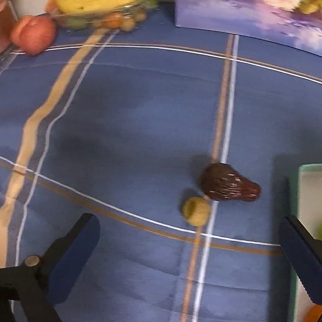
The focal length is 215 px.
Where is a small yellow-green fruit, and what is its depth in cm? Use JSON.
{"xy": [197, 211], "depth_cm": 17.0}
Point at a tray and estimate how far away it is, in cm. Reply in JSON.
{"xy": [294, 185], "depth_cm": 17.7}
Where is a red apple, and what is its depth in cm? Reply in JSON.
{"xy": [33, 33], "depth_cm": 25.8}
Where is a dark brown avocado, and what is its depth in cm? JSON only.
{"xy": [227, 188], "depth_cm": 17.1}
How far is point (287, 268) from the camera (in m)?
0.162
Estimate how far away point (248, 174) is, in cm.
20.0
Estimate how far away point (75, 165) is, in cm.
20.4
